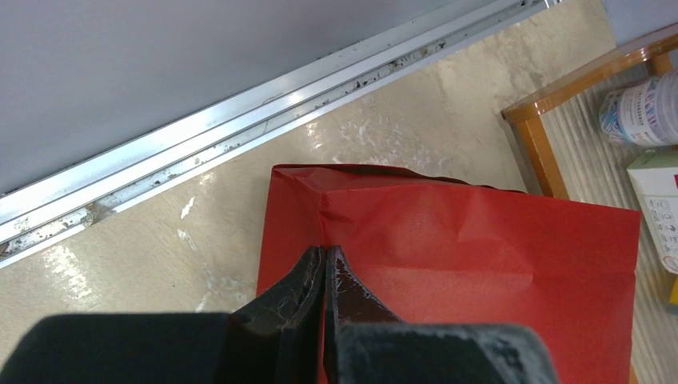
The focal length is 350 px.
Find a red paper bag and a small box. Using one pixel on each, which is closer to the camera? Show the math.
Red paper bag: at (467, 254), depth ≈ 18.5 cm
Small box: at (653, 170), depth ≈ 29.2 cm
Depths: 18.5 < 29.2
Closer: red paper bag
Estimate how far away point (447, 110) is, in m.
0.275
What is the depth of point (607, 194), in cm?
32.0
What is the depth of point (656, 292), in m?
0.347
